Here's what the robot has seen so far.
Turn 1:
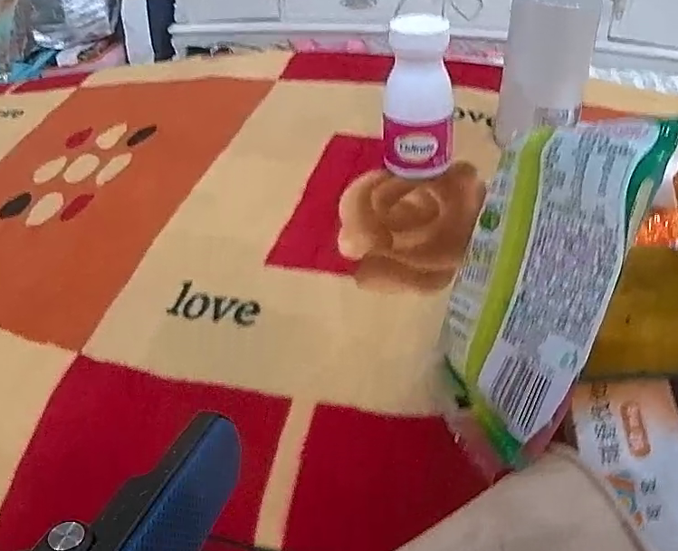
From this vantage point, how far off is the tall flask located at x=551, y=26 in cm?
33.0 centimeters
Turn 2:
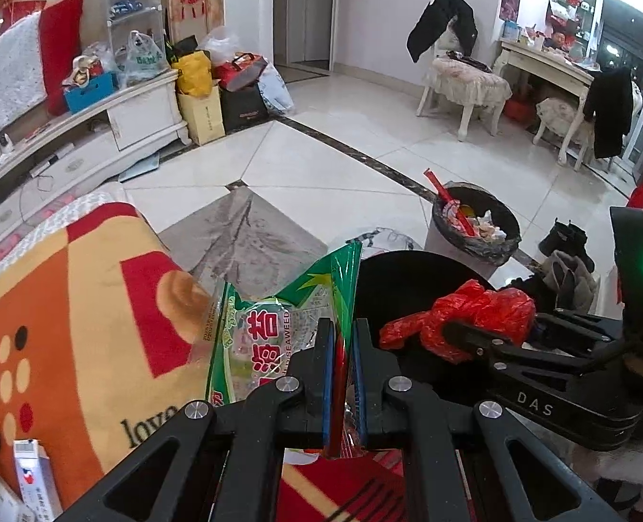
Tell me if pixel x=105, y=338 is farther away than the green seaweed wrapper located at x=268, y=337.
yes
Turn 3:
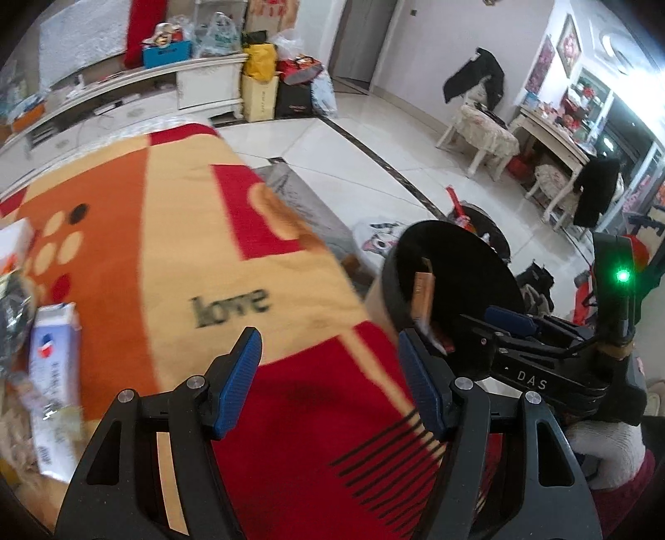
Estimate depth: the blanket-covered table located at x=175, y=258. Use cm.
17.7 centimeters
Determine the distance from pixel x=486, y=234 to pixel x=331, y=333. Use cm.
84.0 centimeters
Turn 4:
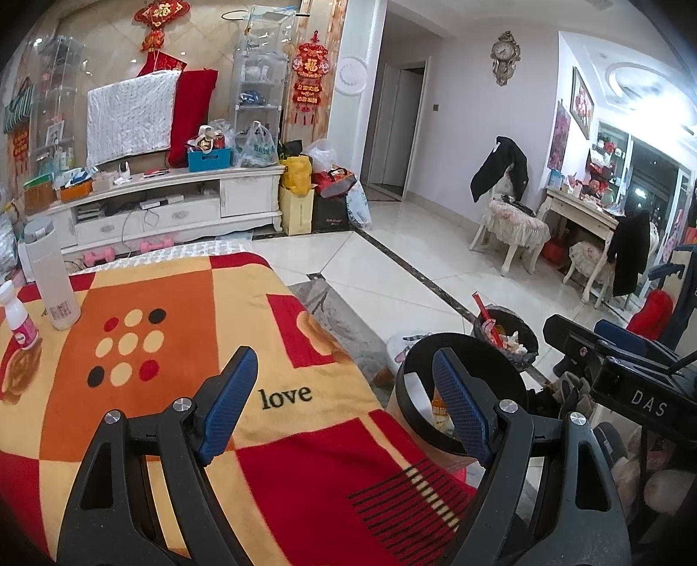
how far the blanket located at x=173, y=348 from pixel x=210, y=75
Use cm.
202.3 centimeters
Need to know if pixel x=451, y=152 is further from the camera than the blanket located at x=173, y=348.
yes
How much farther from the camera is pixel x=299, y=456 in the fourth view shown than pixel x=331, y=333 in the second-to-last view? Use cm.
2.7 centimeters
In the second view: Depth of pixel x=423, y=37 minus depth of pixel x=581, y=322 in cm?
135.7 centimeters
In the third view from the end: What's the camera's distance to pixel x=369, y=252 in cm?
74.1 centimeters
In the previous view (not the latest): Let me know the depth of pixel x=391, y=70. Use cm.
239.1 centimeters
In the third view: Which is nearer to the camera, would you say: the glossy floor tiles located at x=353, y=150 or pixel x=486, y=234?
pixel x=486, y=234
